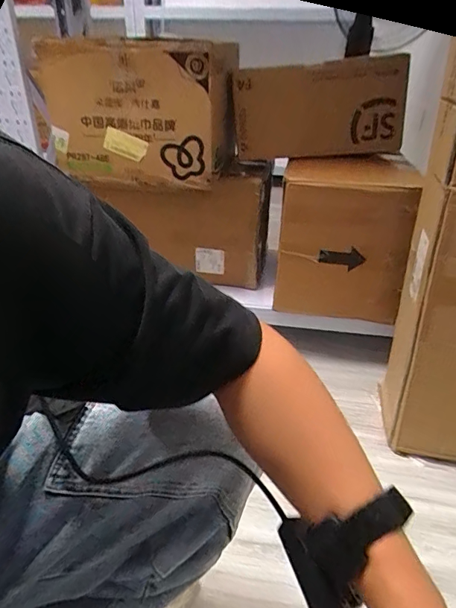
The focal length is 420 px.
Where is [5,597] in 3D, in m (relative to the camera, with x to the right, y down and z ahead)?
(-0.200, 0.263, 0.381)

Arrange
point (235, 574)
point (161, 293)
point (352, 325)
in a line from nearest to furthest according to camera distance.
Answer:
point (161, 293)
point (235, 574)
point (352, 325)

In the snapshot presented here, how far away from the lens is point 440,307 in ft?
2.522

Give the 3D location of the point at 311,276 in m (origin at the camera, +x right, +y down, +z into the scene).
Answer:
(0.210, -0.070, 1.064)

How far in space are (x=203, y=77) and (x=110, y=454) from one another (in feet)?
2.593

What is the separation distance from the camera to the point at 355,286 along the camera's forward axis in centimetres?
101.6

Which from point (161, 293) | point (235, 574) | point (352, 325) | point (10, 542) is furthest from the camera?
point (352, 325)

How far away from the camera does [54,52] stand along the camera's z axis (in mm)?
925

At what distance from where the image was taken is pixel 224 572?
26.83 inches

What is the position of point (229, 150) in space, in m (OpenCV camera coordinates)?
(0.005, -0.439, 1.209)

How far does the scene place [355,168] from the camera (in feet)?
3.185

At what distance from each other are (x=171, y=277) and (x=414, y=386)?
0.732m

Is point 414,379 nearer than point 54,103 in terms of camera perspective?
Yes

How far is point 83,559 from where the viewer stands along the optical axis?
39.6 cm

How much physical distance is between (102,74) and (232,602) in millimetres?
1024

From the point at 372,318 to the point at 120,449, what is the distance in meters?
0.793

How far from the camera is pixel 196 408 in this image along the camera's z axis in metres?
0.407

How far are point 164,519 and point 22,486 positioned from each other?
134 mm

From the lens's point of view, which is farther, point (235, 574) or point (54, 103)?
point (54, 103)

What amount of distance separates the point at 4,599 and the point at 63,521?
8.3 cm

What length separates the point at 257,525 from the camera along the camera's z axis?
2.471ft

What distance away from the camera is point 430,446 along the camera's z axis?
86.0 cm

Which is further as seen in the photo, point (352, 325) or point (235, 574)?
point (352, 325)
